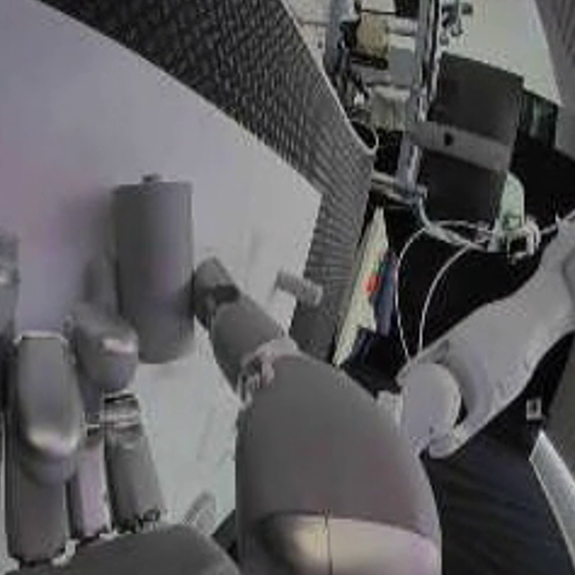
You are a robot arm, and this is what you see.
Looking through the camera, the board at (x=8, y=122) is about 7.5 cm away.
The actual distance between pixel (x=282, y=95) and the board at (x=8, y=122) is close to 22.0 cm.
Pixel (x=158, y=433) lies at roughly 20.2 cm from the camera.
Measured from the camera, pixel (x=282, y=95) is 26.1 cm away.
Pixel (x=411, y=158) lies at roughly 115.8 cm from the camera.
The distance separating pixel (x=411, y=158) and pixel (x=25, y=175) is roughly 124.6 cm.
